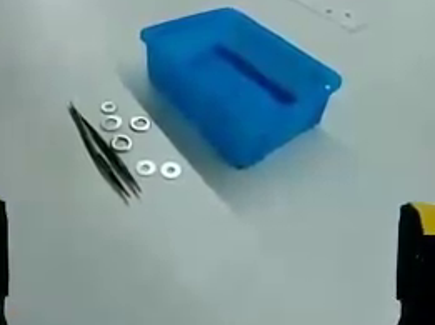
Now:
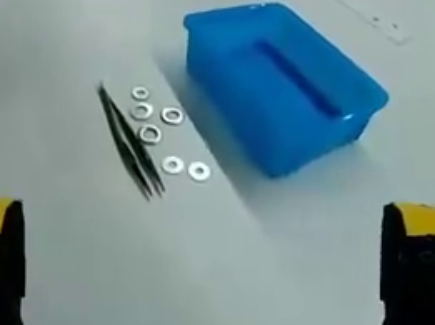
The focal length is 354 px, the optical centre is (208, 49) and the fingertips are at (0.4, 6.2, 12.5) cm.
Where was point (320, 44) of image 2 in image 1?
[273, 40]
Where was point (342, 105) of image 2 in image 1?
[299, 94]
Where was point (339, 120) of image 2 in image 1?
[298, 109]
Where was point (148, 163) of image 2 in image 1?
[122, 169]
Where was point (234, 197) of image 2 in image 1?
[206, 190]
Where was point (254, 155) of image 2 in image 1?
[220, 150]
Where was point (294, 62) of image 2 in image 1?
[250, 61]
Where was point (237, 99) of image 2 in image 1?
[197, 99]
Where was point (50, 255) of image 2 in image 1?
[39, 261]
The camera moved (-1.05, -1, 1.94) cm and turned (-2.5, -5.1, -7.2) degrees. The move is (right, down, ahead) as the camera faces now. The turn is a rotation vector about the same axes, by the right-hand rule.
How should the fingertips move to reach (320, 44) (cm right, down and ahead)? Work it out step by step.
Same point in image 1: (273, 40)
Lens distortion: too large to triangulate
Depth: about 33.4 cm
Right of the camera: about 11.0 cm
Down from the camera: about -0.5 cm
Offset = (right, down, depth) - fingertips = (11.0, -0.5, 33.4) - (0.4, 6.2, 12.5) = (10.6, -6.7, 20.9) cm
If I closed now, would that point be between the fingertips? no
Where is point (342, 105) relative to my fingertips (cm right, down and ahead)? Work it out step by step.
Same point in image 1: (299, 94)
Lens distortion: too large to triangulate
Depth: about 31.6 cm
Right of the camera: about 12.7 cm
Down from the camera: about 5.3 cm
Offset = (right, down, depth) - fingertips = (12.7, 5.3, 31.6) - (0.4, 6.2, 12.5) = (12.3, -0.9, 19.1) cm
If I closed now, would that point be between the fingertips? no
